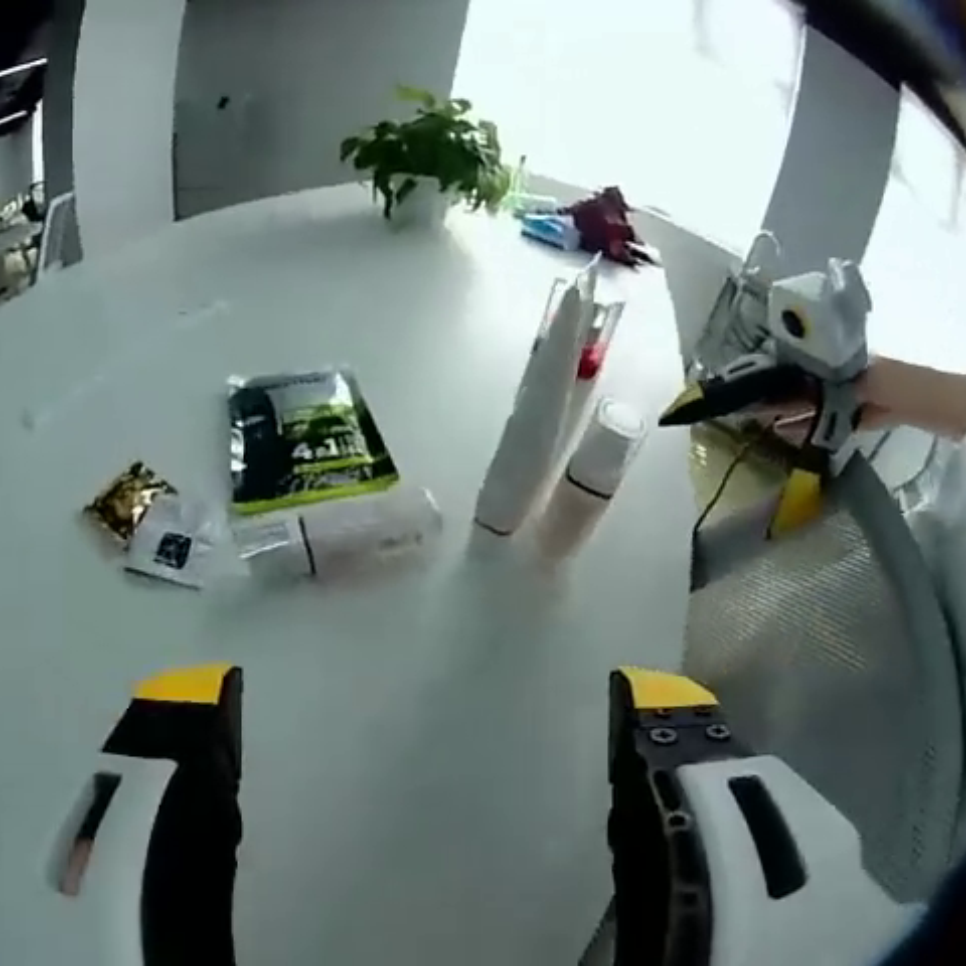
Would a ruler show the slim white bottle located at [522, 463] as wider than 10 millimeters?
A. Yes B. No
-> A
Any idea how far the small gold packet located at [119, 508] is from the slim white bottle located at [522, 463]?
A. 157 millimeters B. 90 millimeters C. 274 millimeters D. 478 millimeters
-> C
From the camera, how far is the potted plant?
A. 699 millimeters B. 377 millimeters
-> A
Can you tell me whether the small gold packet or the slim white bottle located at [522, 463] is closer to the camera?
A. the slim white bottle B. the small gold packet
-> A
